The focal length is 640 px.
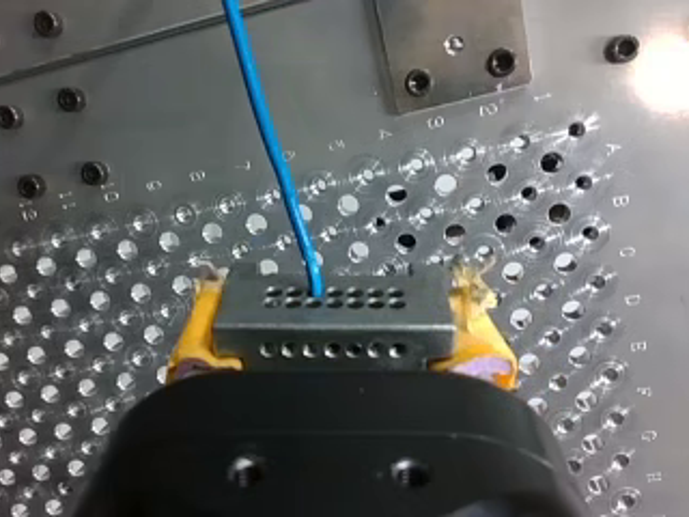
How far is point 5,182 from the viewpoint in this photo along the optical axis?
0.28 metres

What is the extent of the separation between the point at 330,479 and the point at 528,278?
0.21 meters

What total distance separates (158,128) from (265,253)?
68 mm

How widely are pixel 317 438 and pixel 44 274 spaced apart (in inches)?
9.94

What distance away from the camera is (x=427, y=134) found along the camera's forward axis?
0.26 m

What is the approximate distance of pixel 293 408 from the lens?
8.3cm

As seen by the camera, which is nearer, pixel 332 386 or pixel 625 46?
pixel 332 386

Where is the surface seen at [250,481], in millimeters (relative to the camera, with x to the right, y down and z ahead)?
(-11, 26, 76)

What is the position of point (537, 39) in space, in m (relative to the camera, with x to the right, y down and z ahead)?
(0.071, -0.080, 0.241)

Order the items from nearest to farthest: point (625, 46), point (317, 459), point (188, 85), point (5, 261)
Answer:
1. point (317, 459)
2. point (625, 46)
3. point (188, 85)
4. point (5, 261)

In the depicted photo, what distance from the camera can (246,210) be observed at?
0.27 meters

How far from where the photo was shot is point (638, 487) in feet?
0.92

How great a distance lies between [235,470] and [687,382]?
0.25 metres

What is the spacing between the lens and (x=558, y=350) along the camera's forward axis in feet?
0.89

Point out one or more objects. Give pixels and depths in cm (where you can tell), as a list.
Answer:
- blue cable (270, 130)
- grey connector (328, 324): 11.5 cm

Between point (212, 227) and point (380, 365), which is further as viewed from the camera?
point (212, 227)

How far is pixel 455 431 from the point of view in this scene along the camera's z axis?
7.9 cm

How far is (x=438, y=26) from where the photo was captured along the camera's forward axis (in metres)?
0.24
